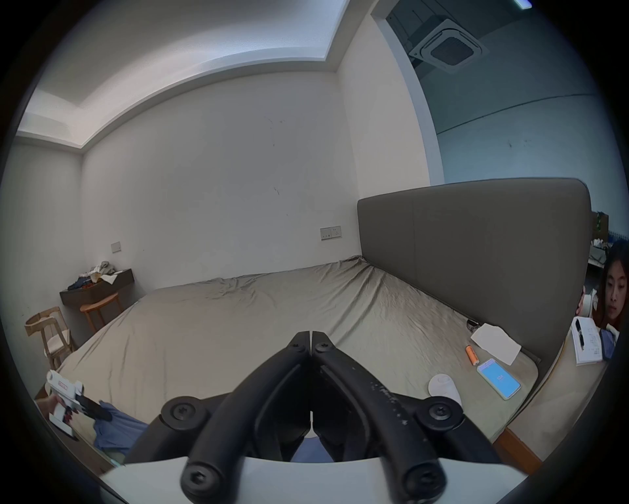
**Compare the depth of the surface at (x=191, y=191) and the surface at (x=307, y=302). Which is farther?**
The surface at (x=191, y=191).

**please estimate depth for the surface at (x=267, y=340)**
25.6 inches.

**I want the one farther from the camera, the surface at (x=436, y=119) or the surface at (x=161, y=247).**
The surface at (x=436, y=119).

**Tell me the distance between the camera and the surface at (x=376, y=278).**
43.7 inches.

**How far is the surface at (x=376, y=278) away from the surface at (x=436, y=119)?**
241.4 inches.

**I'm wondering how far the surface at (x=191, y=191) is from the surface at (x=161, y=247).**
23.2 inches.

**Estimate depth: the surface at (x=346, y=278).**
46.8 inches.

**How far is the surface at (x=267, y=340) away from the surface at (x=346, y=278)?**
27.0 inches.

